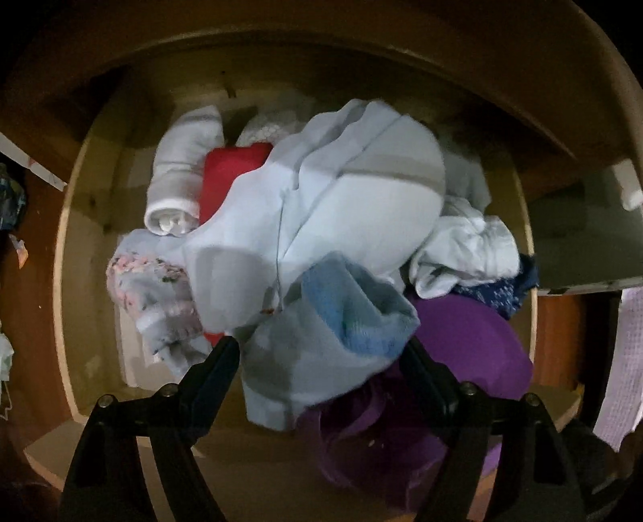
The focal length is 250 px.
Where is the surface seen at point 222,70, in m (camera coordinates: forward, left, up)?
(0.149, 0.086, 0.177)

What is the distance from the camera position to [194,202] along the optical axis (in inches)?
4.79

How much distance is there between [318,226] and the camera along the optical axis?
10.4 centimetres

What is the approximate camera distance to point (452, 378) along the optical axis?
2.89 inches

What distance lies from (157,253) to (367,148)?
0.134 metres

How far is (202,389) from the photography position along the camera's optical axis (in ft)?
0.236

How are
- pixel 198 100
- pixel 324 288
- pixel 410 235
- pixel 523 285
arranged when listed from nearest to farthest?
pixel 324 288 < pixel 410 235 < pixel 523 285 < pixel 198 100

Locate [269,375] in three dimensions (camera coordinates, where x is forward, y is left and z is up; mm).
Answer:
(99, 22, -44)

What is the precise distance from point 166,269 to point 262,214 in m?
0.084

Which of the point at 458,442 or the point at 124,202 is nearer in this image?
the point at 458,442

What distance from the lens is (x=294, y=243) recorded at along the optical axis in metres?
0.104

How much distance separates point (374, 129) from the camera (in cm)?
10.1

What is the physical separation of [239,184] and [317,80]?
0.563 ft

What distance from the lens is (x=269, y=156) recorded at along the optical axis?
0.091 m

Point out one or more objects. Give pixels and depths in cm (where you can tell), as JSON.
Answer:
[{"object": "larger light blue garment", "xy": [346, 192], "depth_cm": 10.2}, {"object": "open wooden drawer", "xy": [64, 249]}]

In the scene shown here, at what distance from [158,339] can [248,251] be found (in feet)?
0.296

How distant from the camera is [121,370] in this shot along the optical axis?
0.149 metres

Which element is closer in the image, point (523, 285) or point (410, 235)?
point (410, 235)
